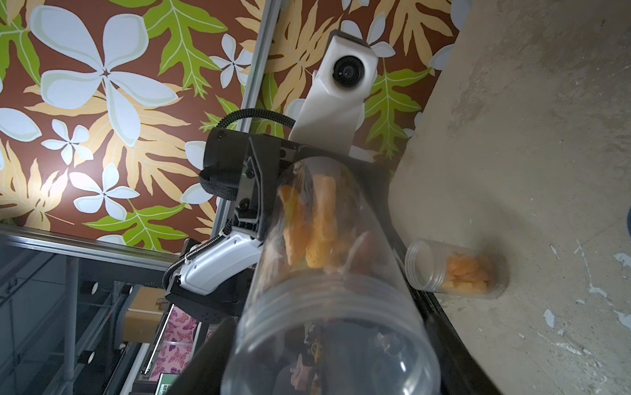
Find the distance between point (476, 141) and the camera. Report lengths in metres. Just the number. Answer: 0.469
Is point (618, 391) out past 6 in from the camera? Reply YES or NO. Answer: YES.
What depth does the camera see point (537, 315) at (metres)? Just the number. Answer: 0.329
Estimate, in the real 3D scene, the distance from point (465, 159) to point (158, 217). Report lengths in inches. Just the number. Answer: 29.1
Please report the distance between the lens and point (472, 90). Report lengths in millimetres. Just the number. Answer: 503
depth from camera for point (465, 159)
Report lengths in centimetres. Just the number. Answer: 48.8
